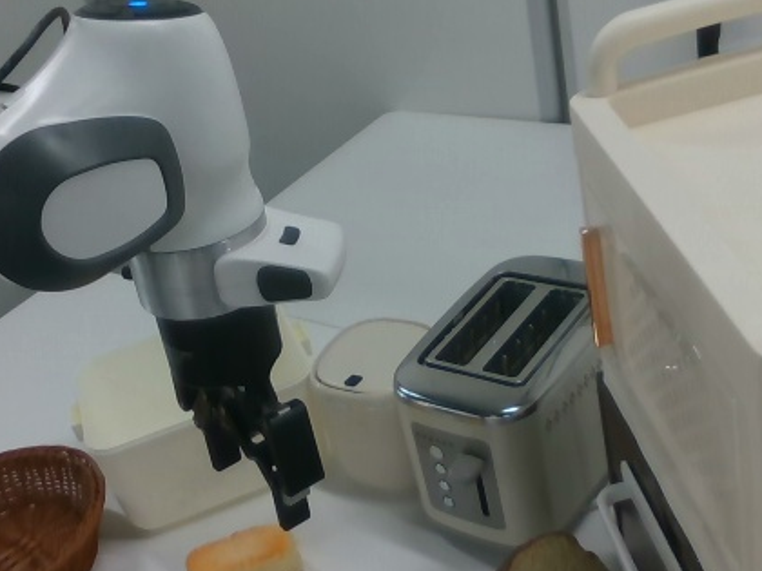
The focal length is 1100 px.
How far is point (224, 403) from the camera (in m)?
0.709
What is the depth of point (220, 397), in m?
0.723
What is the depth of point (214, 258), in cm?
63.1
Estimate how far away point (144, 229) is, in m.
0.576
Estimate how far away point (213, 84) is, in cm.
59.5
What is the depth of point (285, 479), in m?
0.686
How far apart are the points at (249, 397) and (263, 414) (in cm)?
1.4
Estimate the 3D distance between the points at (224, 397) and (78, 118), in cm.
23.0
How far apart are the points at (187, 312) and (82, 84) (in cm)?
15.1
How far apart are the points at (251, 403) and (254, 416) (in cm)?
0.9
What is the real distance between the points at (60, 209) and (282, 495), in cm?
26.2
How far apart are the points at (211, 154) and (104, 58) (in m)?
0.077
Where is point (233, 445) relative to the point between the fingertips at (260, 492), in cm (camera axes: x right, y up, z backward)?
-2.2, 3.0, -2.7
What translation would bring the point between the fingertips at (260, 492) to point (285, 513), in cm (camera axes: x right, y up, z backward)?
2.1, -0.7, 4.8
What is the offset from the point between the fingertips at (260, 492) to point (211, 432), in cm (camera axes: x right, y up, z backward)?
-3.6, 4.1, -1.1
